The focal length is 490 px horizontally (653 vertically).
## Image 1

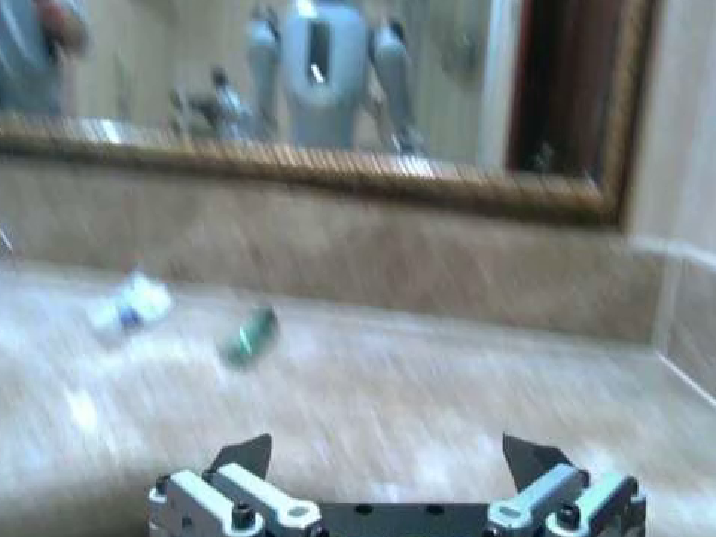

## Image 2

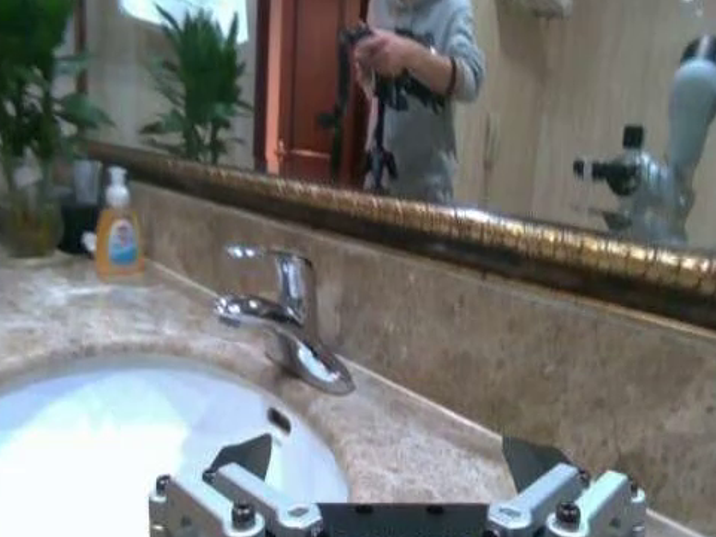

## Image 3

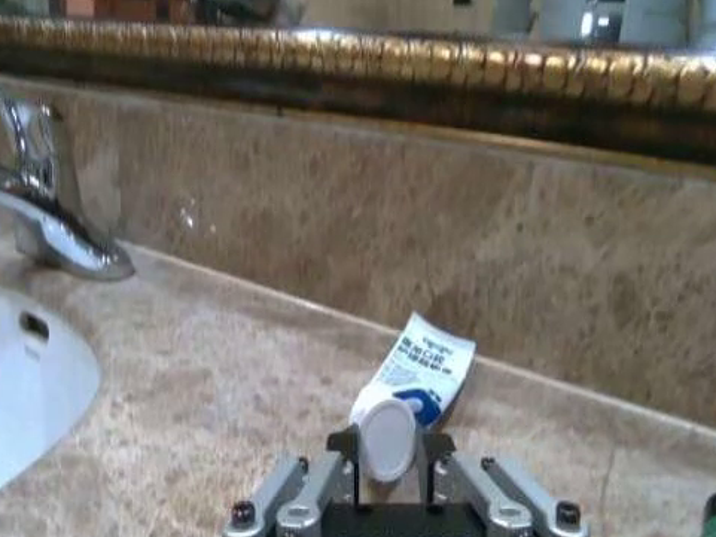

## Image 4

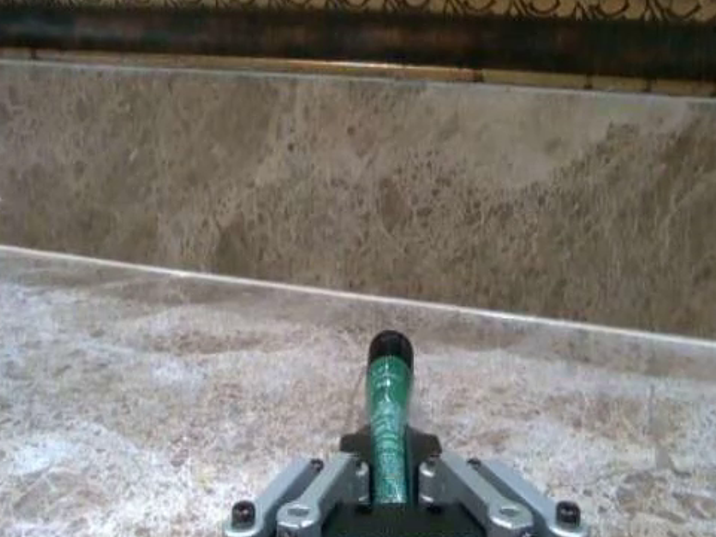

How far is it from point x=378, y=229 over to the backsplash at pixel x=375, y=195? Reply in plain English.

Between point x=378, y=229 and the backsplash at pixel x=375, y=195, the distance is 1.9 centimeters.

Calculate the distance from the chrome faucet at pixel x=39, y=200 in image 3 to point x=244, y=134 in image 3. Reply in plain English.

The chrome faucet at pixel x=39, y=200 in image 3 and point x=244, y=134 in image 3 sit about 19.0 centimeters from each other.

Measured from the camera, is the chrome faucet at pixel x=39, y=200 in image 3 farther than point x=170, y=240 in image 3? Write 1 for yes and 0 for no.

0

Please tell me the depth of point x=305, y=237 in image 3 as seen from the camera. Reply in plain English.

Measured from the camera, point x=305, y=237 in image 3 is 44.0 centimeters away.

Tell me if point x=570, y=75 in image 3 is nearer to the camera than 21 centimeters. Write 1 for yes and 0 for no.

0

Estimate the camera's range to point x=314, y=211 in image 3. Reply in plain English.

Relative to the camera, point x=314, y=211 in image 3 sits at a depth of 43.2 centimeters.

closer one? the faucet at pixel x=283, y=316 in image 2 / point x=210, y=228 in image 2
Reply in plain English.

Looking at the faucet at pixel x=283, y=316 in image 2 and point x=210, y=228 in image 2, the camera sits closer to the faucet at pixel x=283, y=316 in image 2.

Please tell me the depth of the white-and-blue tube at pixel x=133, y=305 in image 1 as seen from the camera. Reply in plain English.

Looking through the camera, the white-and-blue tube at pixel x=133, y=305 in image 1 is about 66.6 centimeters away.

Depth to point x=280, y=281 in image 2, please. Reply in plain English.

Point x=280, y=281 in image 2 sits 59.9 centimeters from the camera.

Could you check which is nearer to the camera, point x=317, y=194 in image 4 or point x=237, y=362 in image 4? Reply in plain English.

Comparing point x=317, y=194 in image 4 with point x=237, y=362 in image 4, the nearer to the camera is point x=237, y=362 in image 4.

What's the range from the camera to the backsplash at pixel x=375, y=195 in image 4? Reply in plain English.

The camera is separated from the backsplash at pixel x=375, y=195 in image 4 by 35.8 centimeters.

